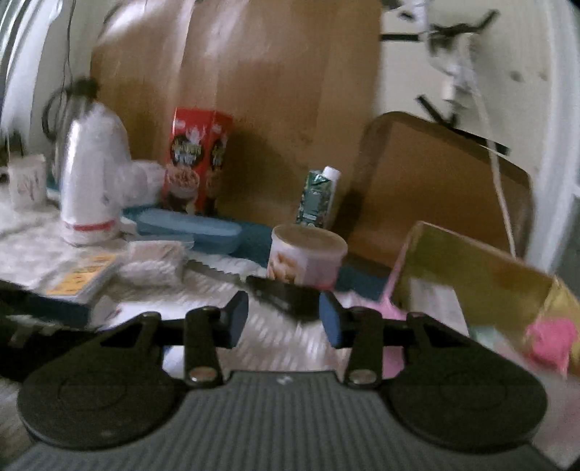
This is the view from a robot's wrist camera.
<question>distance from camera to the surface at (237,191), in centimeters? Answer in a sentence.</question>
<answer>The surface at (237,191) lies at roughly 49.1 centimeters from the camera.</answer>
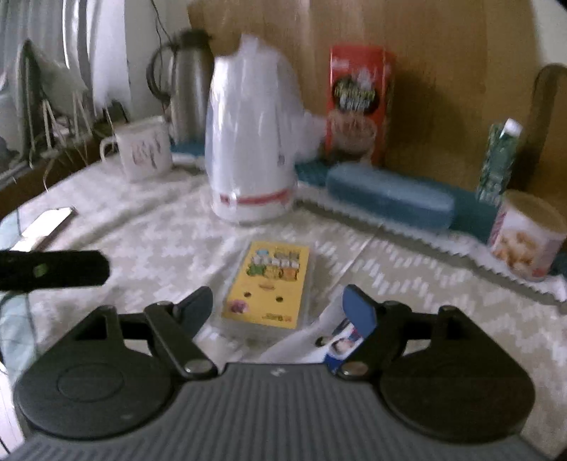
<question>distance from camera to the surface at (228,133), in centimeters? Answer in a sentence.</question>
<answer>The surface at (228,133) lies at roughly 20.7 centimeters from the camera.</answer>
